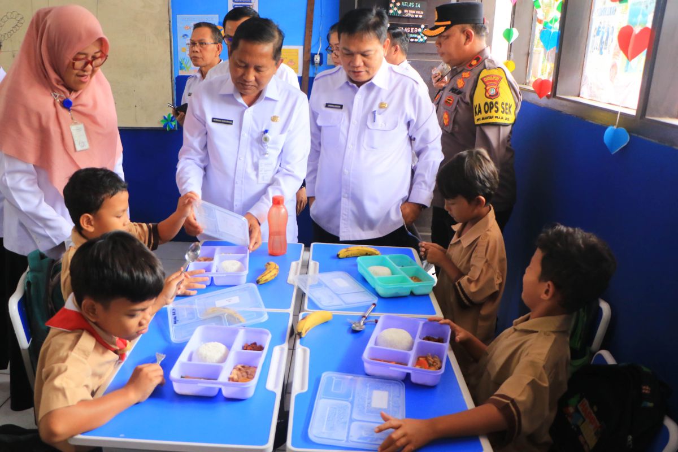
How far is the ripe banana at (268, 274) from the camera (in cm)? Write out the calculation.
Edges: (274, 262), (261, 284)
Real span across the view: about 9.7 cm
Apparent span = sqrt((274 - 261)^2 + (284 - 262)^2) = 26 px
Focal length: about 500 px
Depth = focal length * real span / apparent span = 500 * 9.7 / 26 = 186.5 cm
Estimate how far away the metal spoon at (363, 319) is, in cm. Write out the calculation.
Edges: (350, 328), (376, 304)
Real span across the view: about 10.8 cm
Apparent span = sqrt((376 - 350)^2 + (328 - 304)^2) = 35 px
Depth = focal length * real span / apparent span = 500 * 10.8 / 35 = 154.3 cm
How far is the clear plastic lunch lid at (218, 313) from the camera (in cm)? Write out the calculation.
Edges: (169, 324), (262, 300)
Real span across the view: about 30.7 cm
Apparent span = sqrt((262 - 169)^2 + (324 - 300)^2) = 96 px
Depth = focal length * real span / apparent span = 500 * 30.7 / 96 = 159.9 cm
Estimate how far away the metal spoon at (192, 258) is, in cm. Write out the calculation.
Edges: (199, 242), (182, 271)
Real span across the view: about 13.3 cm
Apparent span = sqrt((199 - 182)^2 + (271 - 242)^2) = 34 px
Depth = focal length * real span / apparent span = 500 * 13.3 / 34 = 195.6 cm
